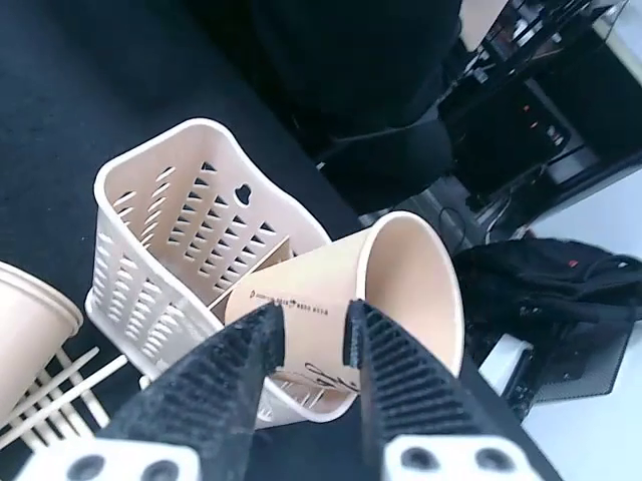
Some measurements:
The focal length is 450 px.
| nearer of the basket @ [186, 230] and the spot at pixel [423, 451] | spot at pixel [423, 451] |
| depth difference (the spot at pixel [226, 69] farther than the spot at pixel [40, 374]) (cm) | 19 |
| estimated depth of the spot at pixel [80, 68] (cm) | 41 |
